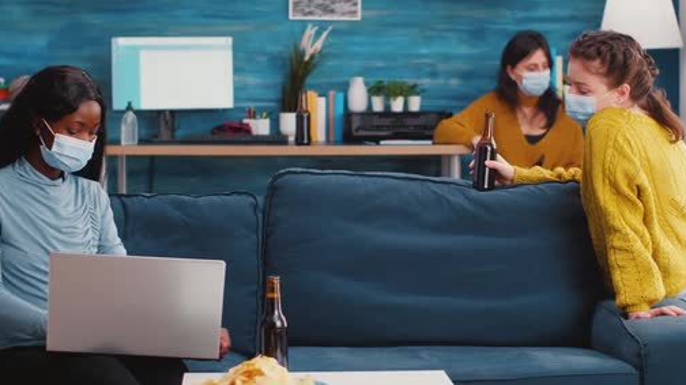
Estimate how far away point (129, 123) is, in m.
5.711
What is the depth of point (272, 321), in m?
2.209
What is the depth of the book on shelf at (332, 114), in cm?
584.8
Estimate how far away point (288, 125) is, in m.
5.855
